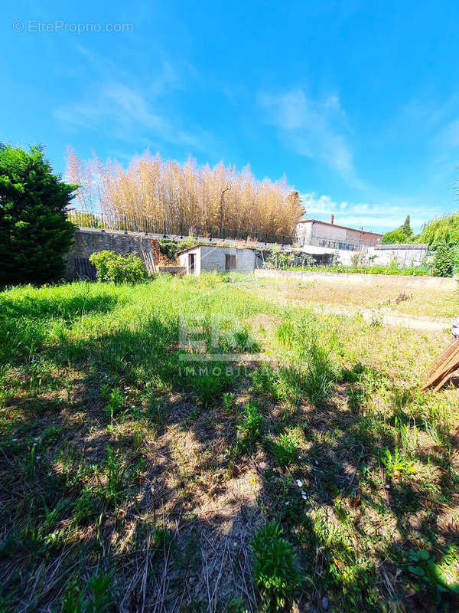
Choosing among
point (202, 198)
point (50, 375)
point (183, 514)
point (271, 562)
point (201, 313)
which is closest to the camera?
point (271, 562)

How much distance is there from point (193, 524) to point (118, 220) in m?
18.2

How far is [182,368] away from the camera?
8.09 ft

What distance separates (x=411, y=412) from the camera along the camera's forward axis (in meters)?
1.79

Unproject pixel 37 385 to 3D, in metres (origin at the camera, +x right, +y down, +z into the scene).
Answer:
(-1.88, 0.77, 2.11)

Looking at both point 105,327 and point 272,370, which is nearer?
point 272,370

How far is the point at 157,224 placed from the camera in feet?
56.7

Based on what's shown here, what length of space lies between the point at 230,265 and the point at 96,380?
11944mm

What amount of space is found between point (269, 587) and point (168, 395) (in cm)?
150

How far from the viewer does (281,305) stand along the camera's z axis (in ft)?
17.1

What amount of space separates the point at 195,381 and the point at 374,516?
1570mm

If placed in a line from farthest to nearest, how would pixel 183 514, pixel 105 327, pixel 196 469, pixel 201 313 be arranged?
pixel 201 313 > pixel 105 327 > pixel 196 469 > pixel 183 514

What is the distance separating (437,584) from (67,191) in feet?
36.2

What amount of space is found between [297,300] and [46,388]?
19.7 ft

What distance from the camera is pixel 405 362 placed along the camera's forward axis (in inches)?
102

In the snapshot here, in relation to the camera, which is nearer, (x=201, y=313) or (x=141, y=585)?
(x=141, y=585)

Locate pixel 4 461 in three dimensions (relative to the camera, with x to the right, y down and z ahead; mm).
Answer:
(-1462, 1005, 1405)

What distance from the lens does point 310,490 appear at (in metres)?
1.30

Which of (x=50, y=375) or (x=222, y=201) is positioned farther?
(x=222, y=201)

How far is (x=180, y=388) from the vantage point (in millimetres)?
2236

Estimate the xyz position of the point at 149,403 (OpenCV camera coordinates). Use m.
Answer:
(-0.73, 0.88, 1.97)

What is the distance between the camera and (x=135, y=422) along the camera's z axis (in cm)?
178

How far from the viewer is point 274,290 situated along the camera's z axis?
8.44m
